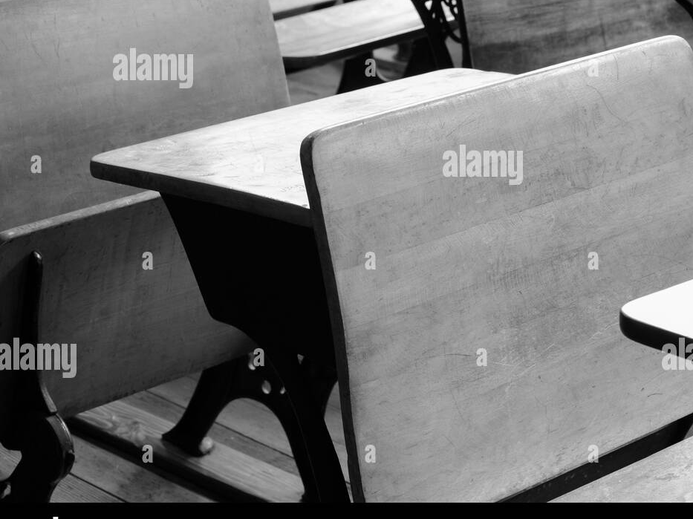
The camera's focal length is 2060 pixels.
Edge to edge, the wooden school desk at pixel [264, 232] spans 51 cm.
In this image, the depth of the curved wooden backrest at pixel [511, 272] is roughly 226 cm.
